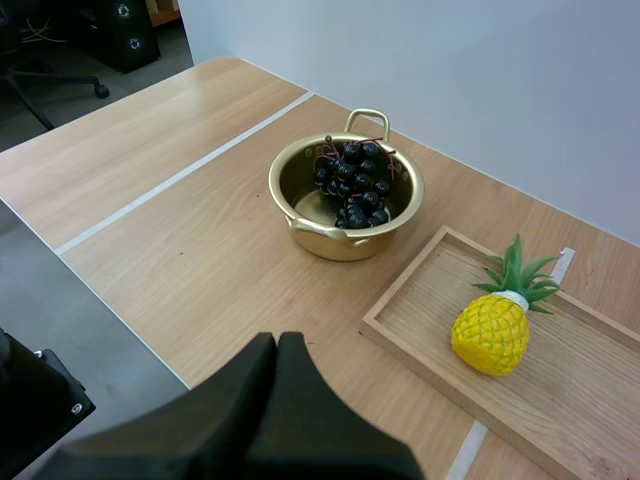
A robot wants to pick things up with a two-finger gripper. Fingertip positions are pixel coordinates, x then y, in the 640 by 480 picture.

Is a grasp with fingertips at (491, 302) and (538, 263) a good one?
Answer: No

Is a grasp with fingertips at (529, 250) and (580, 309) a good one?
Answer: No

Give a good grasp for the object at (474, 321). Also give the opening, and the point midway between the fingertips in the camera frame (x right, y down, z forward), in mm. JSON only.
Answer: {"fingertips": [[456, 302], [532, 351]], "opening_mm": 74, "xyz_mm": [154, 74, 348]}

